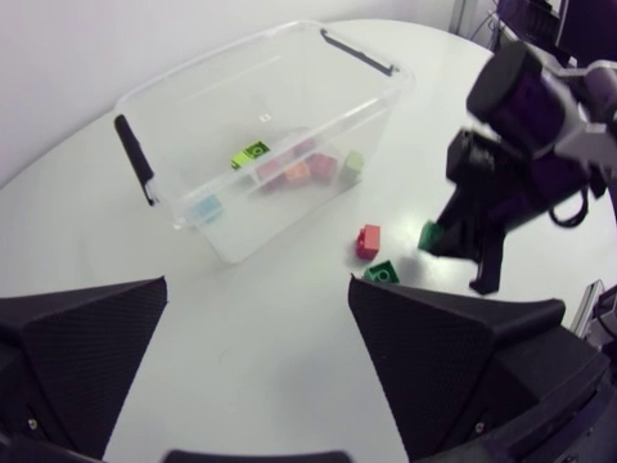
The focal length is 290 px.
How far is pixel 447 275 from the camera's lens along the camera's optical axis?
1.155ft

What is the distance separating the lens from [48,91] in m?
0.357

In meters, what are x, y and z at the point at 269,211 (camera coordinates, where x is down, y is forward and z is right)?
(-0.020, 0.293, -0.040)

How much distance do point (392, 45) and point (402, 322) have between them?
0.753 meters

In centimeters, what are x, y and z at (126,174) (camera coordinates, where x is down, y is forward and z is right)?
(-9.4, 41.2, -30.2)

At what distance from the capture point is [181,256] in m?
0.352

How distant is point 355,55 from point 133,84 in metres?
0.489

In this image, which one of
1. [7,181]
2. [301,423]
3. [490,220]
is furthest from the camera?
[7,181]

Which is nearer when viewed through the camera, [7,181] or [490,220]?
[490,220]

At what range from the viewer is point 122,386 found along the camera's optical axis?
0.063m

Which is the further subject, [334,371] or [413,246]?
[413,246]

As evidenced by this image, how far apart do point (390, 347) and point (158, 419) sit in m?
0.318

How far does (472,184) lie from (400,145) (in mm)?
258

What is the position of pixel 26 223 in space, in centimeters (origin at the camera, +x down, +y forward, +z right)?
(-0.3, 35.8, -52.7)

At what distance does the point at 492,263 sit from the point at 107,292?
27.5cm

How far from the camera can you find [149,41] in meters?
0.442

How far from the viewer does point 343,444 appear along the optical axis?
259 mm

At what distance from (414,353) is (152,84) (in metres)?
0.327

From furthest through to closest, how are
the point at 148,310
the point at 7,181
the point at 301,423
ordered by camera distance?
1. the point at 7,181
2. the point at 301,423
3. the point at 148,310

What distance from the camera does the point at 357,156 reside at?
329mm

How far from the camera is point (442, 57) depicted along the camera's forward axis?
0.607 m

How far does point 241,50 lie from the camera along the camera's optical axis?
0.294 m

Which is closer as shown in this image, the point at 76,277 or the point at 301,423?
the point at 301,423
